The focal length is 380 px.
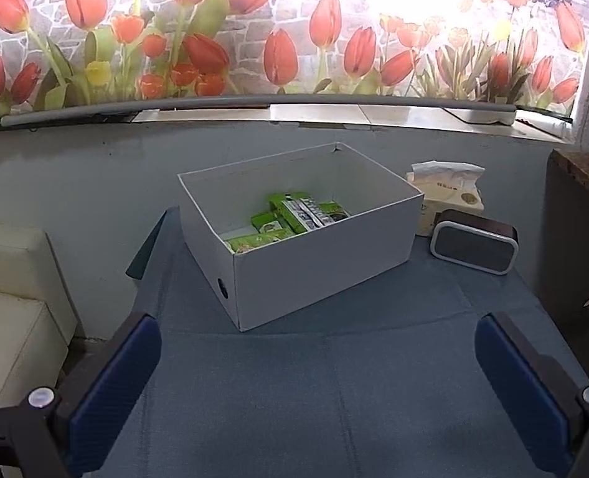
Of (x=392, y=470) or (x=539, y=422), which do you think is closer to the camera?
(x=539, y=422)

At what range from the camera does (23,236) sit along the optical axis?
757mm

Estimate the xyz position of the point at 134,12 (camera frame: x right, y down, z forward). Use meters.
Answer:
(-0.281, -0.374, 0.524)

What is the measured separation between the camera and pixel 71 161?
0.71m

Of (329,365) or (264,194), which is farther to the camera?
(264,194)

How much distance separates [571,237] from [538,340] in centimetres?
69.5

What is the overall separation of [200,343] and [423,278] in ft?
1.07

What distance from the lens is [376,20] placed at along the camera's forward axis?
586 millimetres

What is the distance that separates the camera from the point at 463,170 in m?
0.57

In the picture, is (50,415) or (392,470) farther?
(392,470)

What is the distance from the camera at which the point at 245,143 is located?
718 millimetres

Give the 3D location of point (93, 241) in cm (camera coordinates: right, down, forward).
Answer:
(-48.4, 1.5, 83.1)

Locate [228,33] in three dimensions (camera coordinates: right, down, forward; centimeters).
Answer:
(-11.6, -34.4, 57.2)

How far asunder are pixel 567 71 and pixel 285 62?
679 mm

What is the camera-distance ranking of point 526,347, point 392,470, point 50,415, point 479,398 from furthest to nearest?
point 479,398 > point 392,470 > point 526,347 > point 50,415

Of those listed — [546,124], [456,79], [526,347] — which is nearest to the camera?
[526,347]

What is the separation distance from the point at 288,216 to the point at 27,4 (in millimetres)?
619

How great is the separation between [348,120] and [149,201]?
450 mm

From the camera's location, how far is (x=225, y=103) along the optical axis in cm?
64.0

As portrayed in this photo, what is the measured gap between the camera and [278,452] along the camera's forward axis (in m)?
0.33

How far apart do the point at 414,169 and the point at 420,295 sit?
0.20 metres

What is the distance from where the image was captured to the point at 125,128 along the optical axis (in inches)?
26.92

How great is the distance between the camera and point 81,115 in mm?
597
